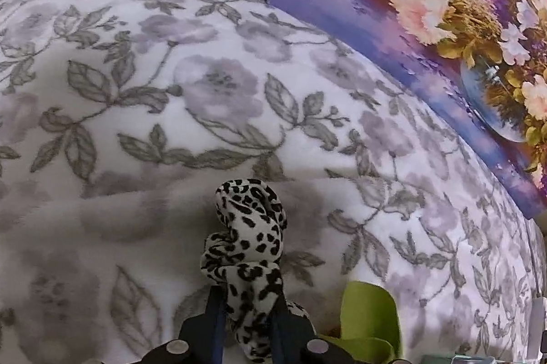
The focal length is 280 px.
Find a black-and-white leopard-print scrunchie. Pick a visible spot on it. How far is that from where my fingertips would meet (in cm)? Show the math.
Where the fingertips would meet: at (241, 295), depth ~ 13.1 cm
Black-and-white leopard-print scrunchie: at (244, 256), depth ~ 12.1 cm
Forward = object depth - fingertip depth = 12.1 - 13.1 = -1.0 cm
Right of the fingertips ~ 0.1 cm
Down from the fingertips ~ -2.0 cm
Total distance = sqrt(forward**2 + right**2 + down**2) = sqrt((-1.0)**2 + 0.1**2 + (-2.0)**2) = 2.2 cm
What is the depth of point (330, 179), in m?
0.178
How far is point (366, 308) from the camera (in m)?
0.151
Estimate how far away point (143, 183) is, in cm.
15.4
